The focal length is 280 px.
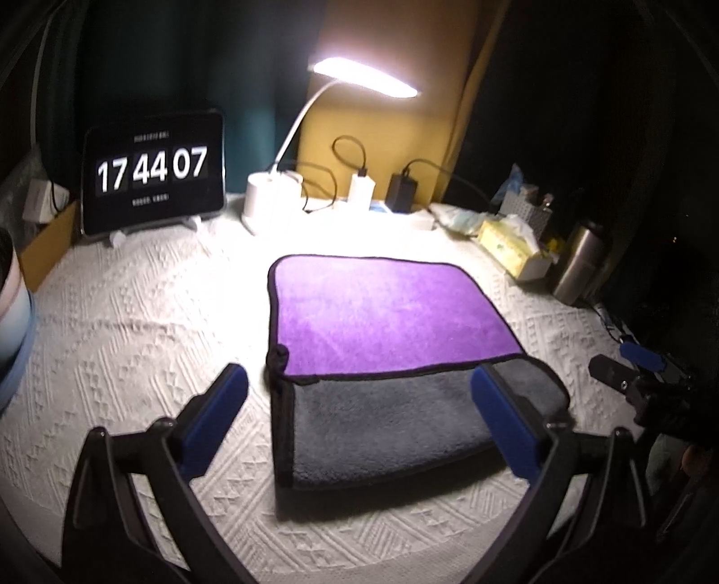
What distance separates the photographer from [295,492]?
0.492 feet

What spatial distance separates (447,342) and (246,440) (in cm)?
22.7

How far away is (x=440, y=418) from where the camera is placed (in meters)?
0.205

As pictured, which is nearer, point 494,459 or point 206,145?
point 494,459

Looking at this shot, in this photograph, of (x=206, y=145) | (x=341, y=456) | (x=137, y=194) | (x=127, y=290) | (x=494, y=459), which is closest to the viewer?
(x=341, y=456)

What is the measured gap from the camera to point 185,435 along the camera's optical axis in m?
0.062

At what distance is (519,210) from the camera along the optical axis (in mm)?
529

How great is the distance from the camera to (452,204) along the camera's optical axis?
60.8 cm

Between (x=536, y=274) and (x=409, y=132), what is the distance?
13.56 inches

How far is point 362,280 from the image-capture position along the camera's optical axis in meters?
0.349

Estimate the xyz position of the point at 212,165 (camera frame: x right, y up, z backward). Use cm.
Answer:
(-23.1, 19.9, -36.1)

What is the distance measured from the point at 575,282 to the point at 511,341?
23.9cm

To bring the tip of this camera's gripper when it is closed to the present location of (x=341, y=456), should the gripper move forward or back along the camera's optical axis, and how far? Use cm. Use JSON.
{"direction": "forward", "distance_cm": 3.0}

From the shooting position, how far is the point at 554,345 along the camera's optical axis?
12.93 inches

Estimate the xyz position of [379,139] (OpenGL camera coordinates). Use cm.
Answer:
(3.8, 27.0, -44.0)

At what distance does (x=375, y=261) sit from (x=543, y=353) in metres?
0.279

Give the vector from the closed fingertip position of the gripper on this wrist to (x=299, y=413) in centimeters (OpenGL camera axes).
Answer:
(-4.2, -5.6, -5.5)

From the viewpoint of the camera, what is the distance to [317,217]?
1.521 ft

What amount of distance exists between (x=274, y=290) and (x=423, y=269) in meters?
0.220

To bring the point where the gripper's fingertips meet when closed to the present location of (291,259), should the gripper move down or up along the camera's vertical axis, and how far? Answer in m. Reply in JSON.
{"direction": "up", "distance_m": 0.075}

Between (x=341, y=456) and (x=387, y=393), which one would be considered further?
(x=387, y=393)

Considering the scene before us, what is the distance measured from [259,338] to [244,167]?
33.4cm

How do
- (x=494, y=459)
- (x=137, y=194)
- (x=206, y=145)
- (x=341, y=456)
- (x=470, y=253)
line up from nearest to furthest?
(x=341, y=456) → (x=494, y=459) → (x=137, y=194) → (x=206, y=145) → (x=470, y=253)

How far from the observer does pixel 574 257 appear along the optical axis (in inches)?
15.12

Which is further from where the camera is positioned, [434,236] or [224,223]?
[434,236]

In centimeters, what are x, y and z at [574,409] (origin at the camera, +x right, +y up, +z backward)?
(27.2, -14.9, -24.1)

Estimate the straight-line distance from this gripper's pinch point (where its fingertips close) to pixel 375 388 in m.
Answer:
0.106
